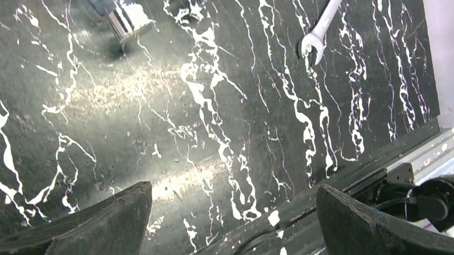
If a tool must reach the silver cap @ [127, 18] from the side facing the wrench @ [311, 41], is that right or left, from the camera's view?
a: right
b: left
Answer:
a
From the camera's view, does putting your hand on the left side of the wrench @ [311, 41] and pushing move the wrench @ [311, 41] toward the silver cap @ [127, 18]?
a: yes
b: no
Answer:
b
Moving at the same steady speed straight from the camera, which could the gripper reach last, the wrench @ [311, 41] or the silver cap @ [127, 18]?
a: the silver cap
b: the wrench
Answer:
b
